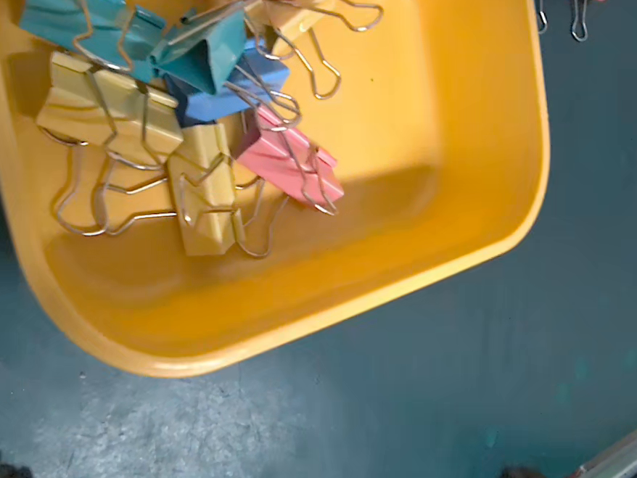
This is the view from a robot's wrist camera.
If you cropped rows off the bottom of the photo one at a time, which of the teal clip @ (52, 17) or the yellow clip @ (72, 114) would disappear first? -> The yellow clip.
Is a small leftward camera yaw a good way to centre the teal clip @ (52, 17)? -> Yes.
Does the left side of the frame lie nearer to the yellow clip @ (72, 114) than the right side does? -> Yes.
